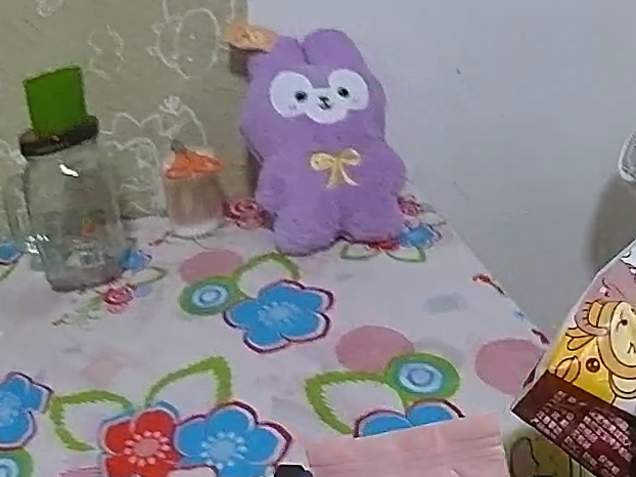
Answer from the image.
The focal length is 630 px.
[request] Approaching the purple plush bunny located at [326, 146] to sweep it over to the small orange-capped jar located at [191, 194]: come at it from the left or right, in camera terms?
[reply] Right.
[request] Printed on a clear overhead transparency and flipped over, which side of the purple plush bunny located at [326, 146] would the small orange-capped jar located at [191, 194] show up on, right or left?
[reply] Right.
